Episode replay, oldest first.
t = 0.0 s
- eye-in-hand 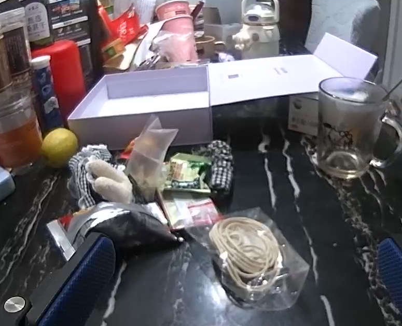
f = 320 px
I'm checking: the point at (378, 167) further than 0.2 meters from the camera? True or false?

True.

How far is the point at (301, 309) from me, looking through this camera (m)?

About 0.234 meters.

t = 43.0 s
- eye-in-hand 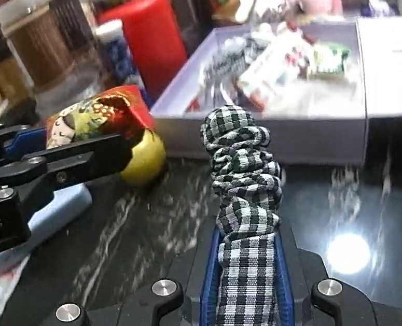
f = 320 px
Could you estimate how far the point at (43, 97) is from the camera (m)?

About 0.315 meters.

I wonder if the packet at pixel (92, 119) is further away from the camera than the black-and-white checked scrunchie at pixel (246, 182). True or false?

True.

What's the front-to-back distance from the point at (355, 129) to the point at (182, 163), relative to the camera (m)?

About 0.104 meters.

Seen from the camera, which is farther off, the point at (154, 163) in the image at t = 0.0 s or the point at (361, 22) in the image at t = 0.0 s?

The point at (361, 22) in the image at t = 0.0 s.

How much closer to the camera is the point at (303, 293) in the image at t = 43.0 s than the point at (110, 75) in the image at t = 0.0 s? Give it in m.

0.564 meters.

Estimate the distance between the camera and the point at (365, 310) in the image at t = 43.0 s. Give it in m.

About 0.066 meters.

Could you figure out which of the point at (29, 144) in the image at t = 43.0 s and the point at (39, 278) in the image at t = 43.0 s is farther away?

The point at (39, 278) in the image at t = 43.0 s.

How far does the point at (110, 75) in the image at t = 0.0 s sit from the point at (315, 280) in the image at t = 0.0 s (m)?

About 0.562 meters.

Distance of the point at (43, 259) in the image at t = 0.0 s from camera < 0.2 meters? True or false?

False.

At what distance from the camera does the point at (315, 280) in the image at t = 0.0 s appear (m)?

About 0.255 meters.

